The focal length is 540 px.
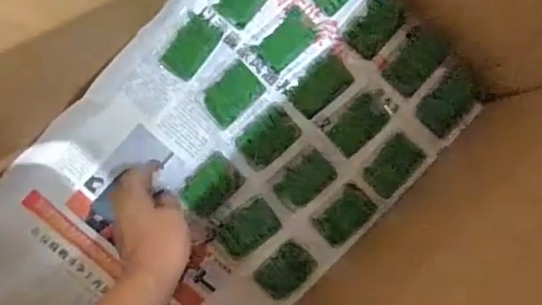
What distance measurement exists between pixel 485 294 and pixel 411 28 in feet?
0.975

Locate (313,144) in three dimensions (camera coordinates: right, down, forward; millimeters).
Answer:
(45, -8, 573)

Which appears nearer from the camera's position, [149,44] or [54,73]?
[54,73]

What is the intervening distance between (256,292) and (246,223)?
0.074 meters

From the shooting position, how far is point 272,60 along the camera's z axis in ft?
1.898

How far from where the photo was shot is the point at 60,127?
0.582 metres

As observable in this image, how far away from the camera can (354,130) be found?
1.873 feet

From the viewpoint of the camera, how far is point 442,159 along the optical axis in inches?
24.53

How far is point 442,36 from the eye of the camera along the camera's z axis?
21.94 inches

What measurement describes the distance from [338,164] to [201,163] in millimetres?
145

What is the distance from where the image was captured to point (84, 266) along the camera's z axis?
0.584 meters

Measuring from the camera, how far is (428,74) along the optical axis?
0.559 meters

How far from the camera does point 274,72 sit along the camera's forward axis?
0.578 metres

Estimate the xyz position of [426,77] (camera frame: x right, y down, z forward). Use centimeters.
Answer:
(16.3, -7.8, 56.0)

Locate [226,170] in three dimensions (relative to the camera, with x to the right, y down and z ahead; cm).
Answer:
(-4.7, 2.0, 58.5)

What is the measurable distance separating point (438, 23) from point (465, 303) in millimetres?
308

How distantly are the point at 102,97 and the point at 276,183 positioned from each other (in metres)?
0.201

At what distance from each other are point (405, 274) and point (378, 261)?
0.038m

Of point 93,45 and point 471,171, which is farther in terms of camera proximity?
point 471,171

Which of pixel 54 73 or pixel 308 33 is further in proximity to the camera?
pixel 308 33

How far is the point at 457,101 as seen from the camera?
1.830ft
